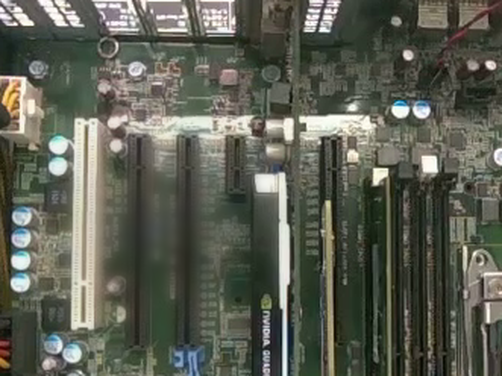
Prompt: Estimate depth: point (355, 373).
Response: Maybe 251 millimeters.

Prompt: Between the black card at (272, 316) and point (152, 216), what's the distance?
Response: 92 millimeters

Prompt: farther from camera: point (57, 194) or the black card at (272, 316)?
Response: Point (57, 194).

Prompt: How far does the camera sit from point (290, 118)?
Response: About 194 millimeters.

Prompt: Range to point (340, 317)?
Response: Approximately 254 millimeters.

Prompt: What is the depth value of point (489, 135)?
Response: It's roughly 266 millimeters from the lens.

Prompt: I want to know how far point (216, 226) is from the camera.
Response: Looks like 260 millimeters.

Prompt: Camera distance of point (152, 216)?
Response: Around 260 millimeters.

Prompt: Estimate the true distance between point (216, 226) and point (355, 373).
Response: My estimate is 87 millimeters.

